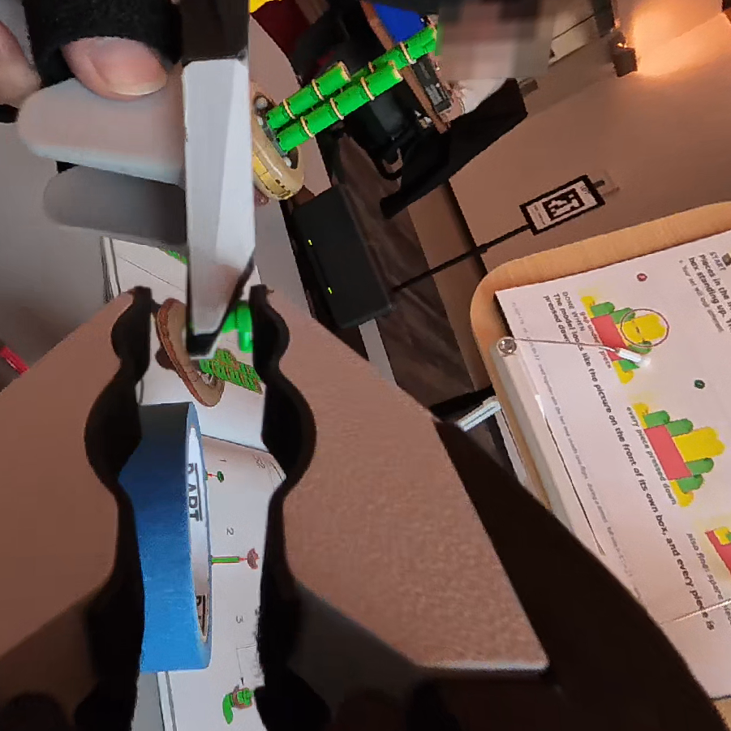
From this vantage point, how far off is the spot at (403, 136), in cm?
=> 306.7 centimetres from the camera.
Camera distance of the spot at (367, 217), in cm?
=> It's 410.9 centimetres away.
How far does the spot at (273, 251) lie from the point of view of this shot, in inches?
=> Depth: 22.2 inches.
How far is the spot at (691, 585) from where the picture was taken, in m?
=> Roughly 0.466 metres from the viewpoint.
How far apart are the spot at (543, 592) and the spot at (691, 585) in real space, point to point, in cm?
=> approx 43.7 centimetres
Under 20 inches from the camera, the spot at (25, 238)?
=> Yes
